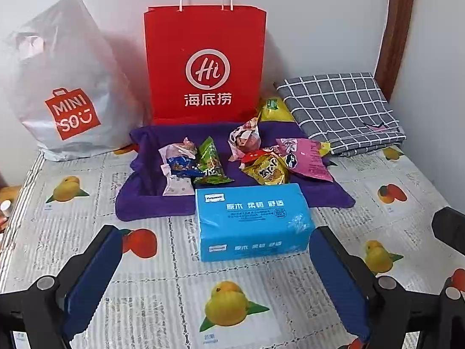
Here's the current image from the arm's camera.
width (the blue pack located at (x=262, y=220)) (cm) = 9.7
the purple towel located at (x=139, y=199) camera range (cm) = 37.2
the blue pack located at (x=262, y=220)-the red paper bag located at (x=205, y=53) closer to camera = blue pack
